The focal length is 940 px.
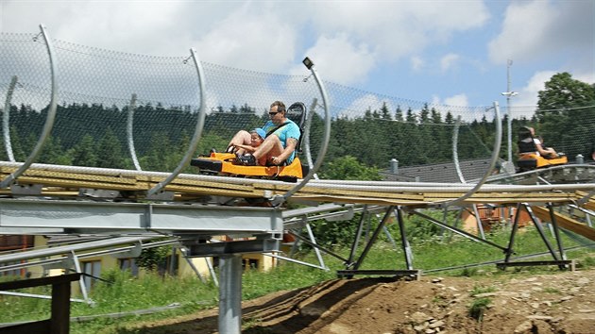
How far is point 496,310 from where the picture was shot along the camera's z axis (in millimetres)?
11781

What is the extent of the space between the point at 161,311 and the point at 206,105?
7756 millimetres

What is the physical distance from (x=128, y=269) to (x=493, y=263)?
401 inches

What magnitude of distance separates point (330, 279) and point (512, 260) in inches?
122

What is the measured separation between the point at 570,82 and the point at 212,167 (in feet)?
162

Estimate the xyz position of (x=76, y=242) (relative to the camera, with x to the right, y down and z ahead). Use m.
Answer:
(-4.02, 1.38, 17.06)

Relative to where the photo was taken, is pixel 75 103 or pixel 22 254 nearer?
pixel 75 103

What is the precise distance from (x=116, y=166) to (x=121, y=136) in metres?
0.32

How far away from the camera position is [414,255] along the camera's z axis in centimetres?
2131

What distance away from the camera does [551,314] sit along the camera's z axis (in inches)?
452

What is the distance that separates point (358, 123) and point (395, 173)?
1.34 metres

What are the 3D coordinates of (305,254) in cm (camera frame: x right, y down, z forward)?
(23, 247, 2644)

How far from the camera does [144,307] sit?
699 inches

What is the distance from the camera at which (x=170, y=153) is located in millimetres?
9641

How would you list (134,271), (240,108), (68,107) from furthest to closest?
1. (134,271)
2. (240,108)
3. (68,107)

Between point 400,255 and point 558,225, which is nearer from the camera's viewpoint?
point 558,225

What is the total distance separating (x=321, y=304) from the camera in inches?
538

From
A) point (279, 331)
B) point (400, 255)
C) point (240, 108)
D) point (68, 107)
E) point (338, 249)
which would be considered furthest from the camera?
point (338, 249)

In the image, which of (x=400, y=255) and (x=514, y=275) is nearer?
(x=514, y=275)

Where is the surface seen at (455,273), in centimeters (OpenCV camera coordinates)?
(256, 172, 1516)

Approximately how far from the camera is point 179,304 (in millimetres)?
17078

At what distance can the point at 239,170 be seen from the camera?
1085 centimetres

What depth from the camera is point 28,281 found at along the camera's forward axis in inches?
462
